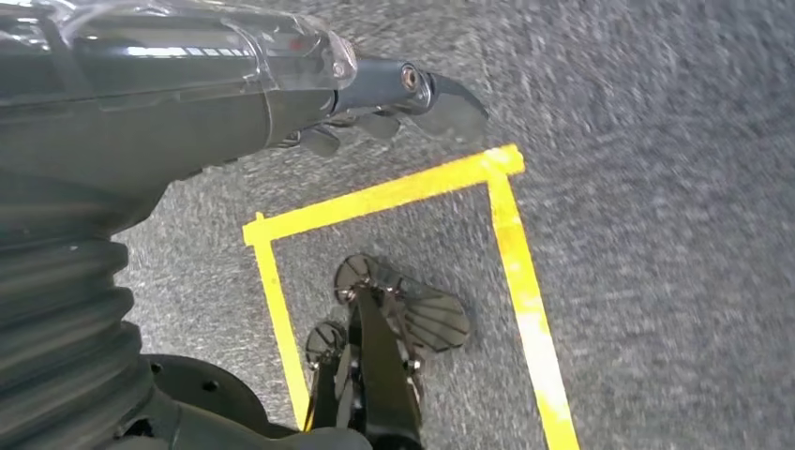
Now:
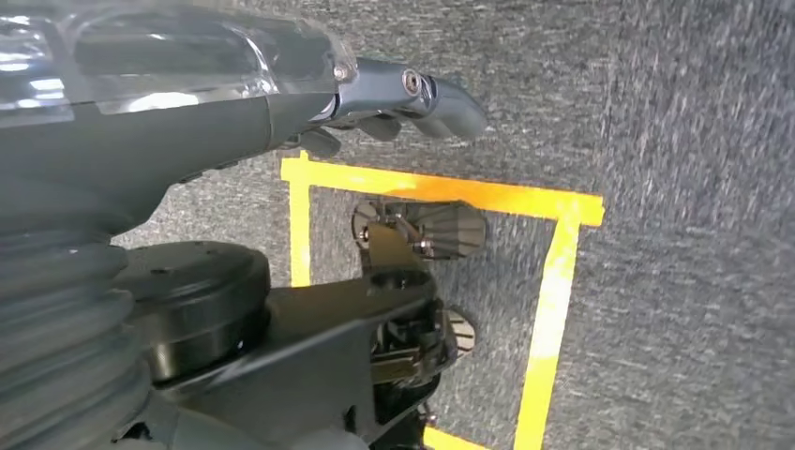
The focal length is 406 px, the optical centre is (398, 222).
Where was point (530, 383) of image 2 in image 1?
out of view
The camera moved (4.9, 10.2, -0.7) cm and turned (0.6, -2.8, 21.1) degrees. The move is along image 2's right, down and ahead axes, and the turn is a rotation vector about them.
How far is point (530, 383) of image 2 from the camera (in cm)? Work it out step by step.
Match in image 1: out of view, so can't triangulate
Depth ≈ 62.5 cm
